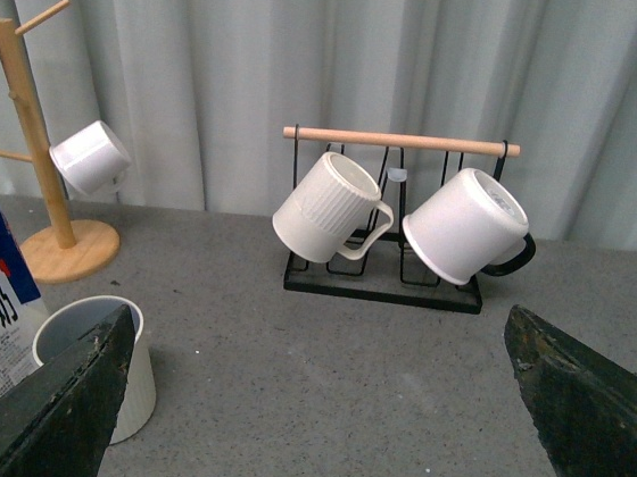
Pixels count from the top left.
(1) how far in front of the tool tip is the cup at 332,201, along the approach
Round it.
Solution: 32 cm
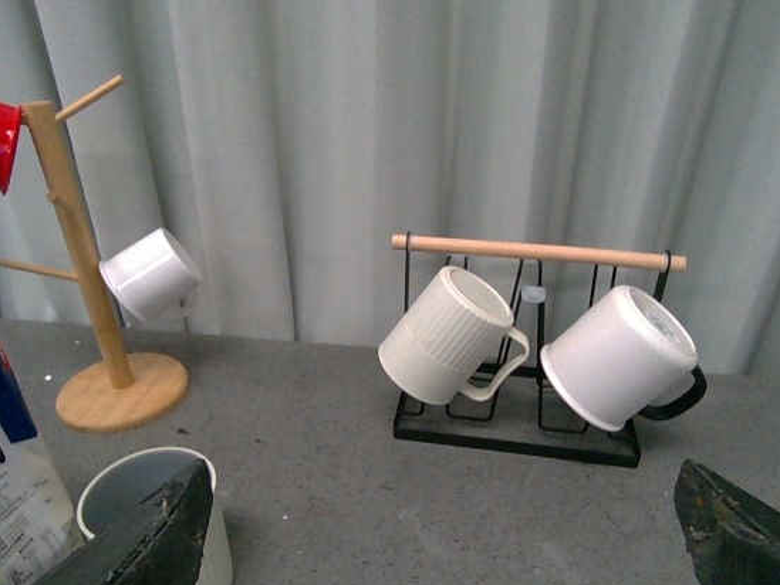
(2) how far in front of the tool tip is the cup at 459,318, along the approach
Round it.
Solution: 32 cm
